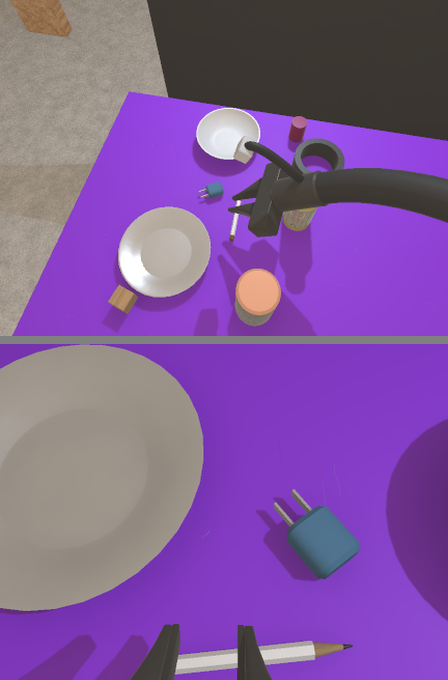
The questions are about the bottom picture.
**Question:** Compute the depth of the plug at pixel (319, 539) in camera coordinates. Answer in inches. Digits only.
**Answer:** 7.8

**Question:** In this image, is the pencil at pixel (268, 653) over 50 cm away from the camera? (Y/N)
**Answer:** N

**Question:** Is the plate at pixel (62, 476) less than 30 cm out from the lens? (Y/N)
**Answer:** Y

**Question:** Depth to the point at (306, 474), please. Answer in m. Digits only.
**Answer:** 0.236

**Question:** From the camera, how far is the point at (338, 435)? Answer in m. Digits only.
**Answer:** 0.243

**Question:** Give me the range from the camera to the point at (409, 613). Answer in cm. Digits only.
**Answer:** 20.2

